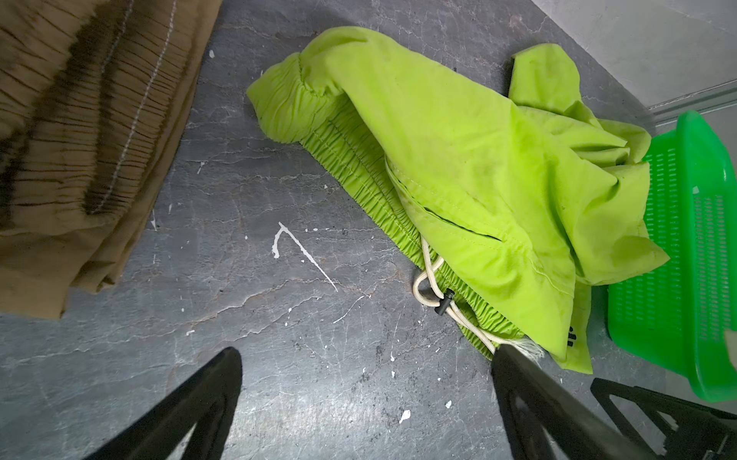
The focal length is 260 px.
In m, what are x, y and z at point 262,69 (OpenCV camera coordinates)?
(-0.082, -0.108, 0.199)

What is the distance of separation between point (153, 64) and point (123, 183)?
0.224 ft

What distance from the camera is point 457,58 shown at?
29.9 centimetres

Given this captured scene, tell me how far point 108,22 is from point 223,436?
17.8cm

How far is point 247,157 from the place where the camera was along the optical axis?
19.0 centimetres

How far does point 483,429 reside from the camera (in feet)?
0.90

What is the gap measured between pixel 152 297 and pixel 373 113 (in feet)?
0.57

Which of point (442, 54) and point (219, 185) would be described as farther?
point (442, 54)

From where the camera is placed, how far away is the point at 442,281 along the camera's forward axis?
254mm

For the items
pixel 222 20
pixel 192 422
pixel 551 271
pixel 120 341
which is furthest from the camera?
pixel 551 271

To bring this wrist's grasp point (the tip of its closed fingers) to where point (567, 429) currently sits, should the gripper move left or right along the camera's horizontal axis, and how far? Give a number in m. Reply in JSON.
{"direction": "right", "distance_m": 0.049}

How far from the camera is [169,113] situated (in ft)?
0.53

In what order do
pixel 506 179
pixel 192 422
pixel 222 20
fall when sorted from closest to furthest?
1. pixel 192 422
2. pixel 222 20
3. pixel 506 179

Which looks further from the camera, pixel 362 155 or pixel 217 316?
pixel 362 155

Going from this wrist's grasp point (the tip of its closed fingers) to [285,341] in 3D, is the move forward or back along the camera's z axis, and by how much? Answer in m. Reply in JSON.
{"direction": "forward", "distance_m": 0.098}

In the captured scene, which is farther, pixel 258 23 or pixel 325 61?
pixel 258 23

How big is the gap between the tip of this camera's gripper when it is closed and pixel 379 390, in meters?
0.16

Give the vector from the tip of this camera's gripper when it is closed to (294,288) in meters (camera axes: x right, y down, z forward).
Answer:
(-0.056, -0.001, 0.104)

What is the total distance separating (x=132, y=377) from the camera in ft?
0.50

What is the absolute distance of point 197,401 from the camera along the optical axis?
0.07 metres

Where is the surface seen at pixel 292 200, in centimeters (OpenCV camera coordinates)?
(-6.0, -1.4, 20.2)

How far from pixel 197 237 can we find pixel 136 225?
0.03m

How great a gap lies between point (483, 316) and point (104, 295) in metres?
0.30

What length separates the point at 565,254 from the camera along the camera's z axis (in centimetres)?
29.7

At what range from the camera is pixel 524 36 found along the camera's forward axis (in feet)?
1.20

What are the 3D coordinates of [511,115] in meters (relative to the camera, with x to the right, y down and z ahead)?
(0.139, -0.094, 0.251)

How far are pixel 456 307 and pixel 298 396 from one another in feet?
0.52
